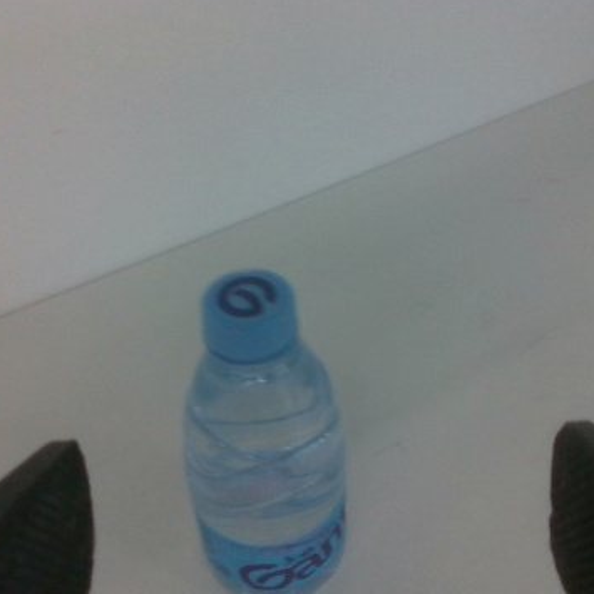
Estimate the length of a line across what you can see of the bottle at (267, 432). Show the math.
Physical size ≈ 5.9 cm
Opposite edges: (184, 434), (340, 431)
Size in pixels = √((340 - 184)² + (434 - 431)²) = 156 px
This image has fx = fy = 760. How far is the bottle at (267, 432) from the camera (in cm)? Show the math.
Distance from the camera = focal length × physical size / size in pixels = 760 × 5.9 / 156 = 28.7 cm
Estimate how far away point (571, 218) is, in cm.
52.9
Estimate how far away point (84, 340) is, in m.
0.47
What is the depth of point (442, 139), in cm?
61.0
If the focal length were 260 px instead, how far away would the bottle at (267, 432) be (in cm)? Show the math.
Distance from the camera = focal length × physical size / size in pixels = 260 × 5.9 / 156 = 9.8 cm
